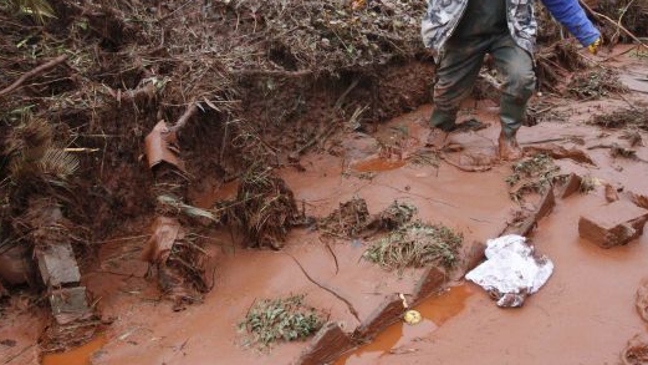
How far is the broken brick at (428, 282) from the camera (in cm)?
276.4
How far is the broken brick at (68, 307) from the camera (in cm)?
273.8
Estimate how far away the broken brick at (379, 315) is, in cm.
258.6
